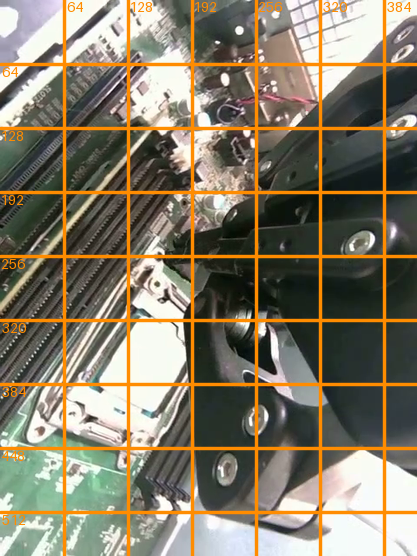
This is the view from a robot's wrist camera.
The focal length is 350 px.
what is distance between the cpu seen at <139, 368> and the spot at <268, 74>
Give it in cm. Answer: 16.9 cm
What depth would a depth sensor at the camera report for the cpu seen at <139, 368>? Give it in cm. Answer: 16.8 cm
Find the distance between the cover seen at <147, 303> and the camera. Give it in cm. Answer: 16.7 cm
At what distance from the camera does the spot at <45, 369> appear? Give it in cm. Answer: 14.2 cm
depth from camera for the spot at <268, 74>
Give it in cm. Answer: 18.6 cm
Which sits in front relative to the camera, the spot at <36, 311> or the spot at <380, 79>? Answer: the spot at <380, 79>
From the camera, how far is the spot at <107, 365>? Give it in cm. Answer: 15.6 cm
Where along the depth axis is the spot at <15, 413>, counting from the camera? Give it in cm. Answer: 13.6 cm
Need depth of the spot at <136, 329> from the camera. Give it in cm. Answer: 16.4 cm
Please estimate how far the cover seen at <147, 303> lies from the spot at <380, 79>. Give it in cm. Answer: 12.5 cm
